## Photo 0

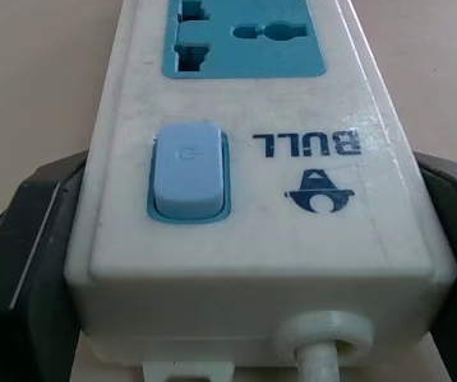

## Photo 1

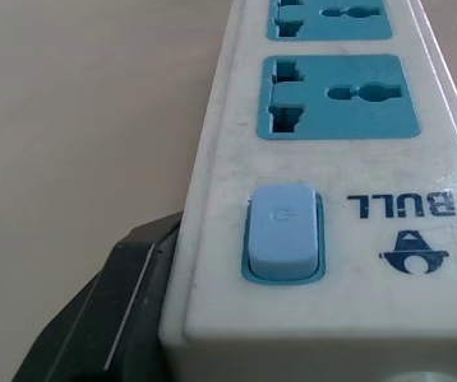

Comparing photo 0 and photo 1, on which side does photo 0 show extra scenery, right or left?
Right.
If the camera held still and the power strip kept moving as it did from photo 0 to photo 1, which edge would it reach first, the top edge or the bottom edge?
The bottom edge.
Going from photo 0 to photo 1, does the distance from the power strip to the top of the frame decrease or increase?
Increase.
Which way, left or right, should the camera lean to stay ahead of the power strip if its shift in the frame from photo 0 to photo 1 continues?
Right.
